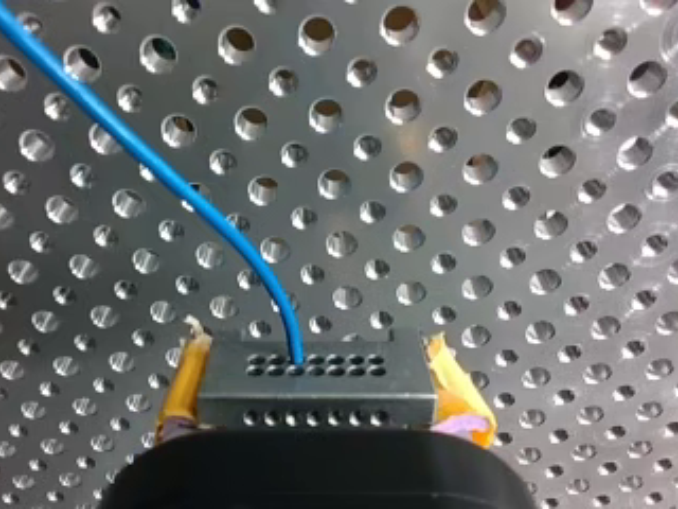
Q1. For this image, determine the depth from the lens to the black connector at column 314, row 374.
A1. 5 inches.

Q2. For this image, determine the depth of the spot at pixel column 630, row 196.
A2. 7 inches.

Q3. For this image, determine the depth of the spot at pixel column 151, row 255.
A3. 8 inches.

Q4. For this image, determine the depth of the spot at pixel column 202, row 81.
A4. 7 inches.

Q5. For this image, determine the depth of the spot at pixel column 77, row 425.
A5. 9 inches.

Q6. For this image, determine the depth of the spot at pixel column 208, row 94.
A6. 7 inches.

